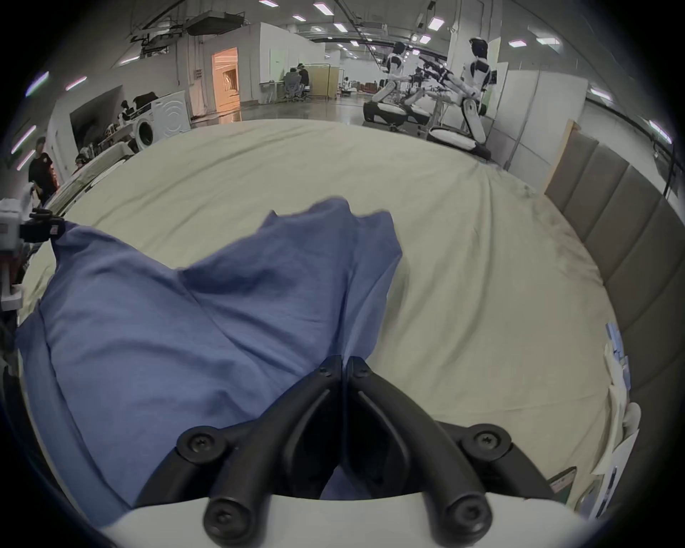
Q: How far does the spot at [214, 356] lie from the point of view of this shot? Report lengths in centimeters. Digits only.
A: 10.7
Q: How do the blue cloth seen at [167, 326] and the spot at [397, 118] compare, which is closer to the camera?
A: blue cloth seen at [167, 326]
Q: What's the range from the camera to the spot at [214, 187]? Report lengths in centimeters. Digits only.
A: 25.4
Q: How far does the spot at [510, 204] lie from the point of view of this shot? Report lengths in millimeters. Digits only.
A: 335
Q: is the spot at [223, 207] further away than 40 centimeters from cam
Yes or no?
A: No.
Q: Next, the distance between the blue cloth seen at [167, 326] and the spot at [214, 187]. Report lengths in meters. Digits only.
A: 0.233
